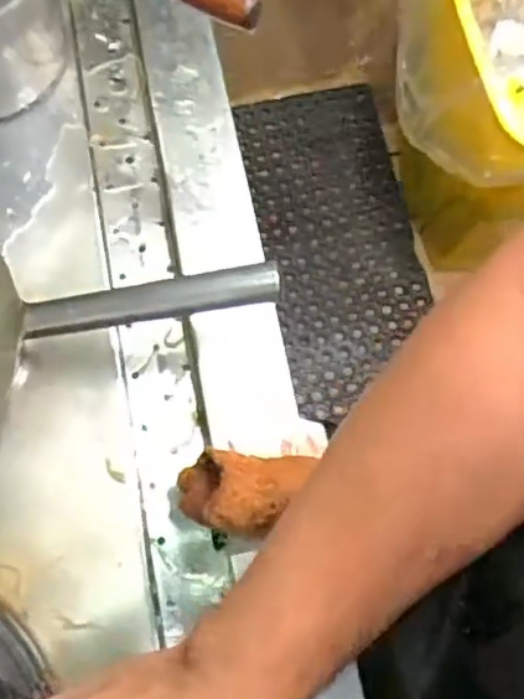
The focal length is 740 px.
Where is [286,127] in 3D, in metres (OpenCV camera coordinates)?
(0.056, -0.512, 1.701)

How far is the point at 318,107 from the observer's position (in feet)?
5.610

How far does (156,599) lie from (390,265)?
1.089m

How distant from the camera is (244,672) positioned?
34.9cm

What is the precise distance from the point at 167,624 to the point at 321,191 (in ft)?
3.872

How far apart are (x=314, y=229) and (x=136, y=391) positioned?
3.236 feet

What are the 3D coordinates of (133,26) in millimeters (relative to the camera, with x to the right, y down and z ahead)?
(-146, -367, 817)

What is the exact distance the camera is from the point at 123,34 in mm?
821

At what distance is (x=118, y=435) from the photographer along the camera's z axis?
0.685 metres

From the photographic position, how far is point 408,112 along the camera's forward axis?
4.016 feet

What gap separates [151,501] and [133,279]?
219mm

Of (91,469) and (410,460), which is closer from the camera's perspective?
(410,460)

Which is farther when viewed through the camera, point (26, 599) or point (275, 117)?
point (275, 117)

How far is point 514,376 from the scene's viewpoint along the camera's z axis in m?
0.305

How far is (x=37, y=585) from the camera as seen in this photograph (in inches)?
25.74

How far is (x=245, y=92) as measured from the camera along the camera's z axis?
1695mm

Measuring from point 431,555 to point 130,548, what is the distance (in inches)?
15.40

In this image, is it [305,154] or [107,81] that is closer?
[107,81]

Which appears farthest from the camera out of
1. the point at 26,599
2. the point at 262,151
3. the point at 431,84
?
the point at 262,151

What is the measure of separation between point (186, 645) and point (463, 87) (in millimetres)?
956

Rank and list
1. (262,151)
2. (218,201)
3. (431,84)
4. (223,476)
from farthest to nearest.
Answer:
(262,151) → (431,84) → (218,201) → (223,476)

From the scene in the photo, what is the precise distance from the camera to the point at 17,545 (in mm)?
662

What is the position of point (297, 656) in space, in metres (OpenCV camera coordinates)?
(0.015, 0.136, 0.343)
